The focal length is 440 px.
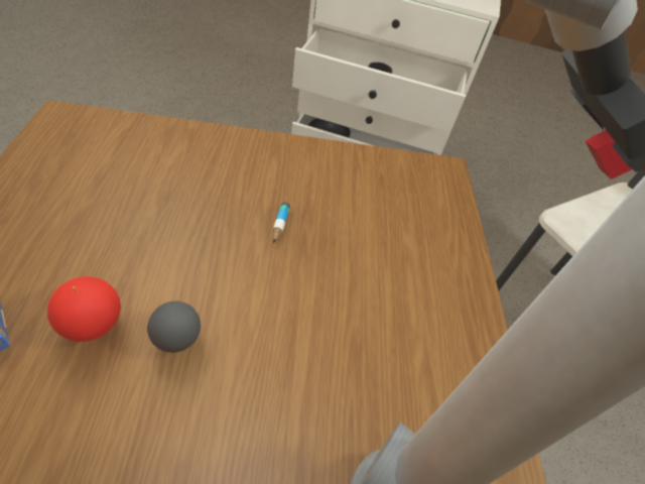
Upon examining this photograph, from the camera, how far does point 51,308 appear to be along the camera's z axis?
20.92 inches

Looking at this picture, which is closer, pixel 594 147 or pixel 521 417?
pixel 521 417

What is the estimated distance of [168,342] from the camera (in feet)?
1.777

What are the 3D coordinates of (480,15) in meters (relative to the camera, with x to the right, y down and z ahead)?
(0.481, -0.690, 1.329)

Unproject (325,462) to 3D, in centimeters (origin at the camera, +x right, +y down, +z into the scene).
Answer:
(0.3, 26.3, 52.0)

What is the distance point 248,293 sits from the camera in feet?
2.157

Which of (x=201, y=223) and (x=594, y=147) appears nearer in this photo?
(x=594, y=147)

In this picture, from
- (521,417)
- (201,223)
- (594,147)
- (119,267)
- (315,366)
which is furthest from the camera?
(201,223)

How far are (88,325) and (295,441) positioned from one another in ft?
0.954

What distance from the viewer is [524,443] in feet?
0.836

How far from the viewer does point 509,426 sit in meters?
0.252

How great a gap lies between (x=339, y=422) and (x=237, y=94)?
1995 mm

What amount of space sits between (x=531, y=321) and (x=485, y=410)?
0.237ft

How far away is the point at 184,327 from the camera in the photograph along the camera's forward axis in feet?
1.793

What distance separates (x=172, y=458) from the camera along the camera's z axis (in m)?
0.502

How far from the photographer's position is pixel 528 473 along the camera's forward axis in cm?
54.2

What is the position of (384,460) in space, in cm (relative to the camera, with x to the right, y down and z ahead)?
(5.8, 20.3, 40.6)

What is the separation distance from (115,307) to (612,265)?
548mm

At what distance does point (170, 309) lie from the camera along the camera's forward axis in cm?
55.1

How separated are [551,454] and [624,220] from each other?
4.452ft

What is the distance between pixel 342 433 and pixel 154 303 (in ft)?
1.040

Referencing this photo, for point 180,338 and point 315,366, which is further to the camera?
point 315,366

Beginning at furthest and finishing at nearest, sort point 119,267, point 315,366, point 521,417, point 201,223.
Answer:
point 201,223, point 119,267, point 315,366, point 521,417
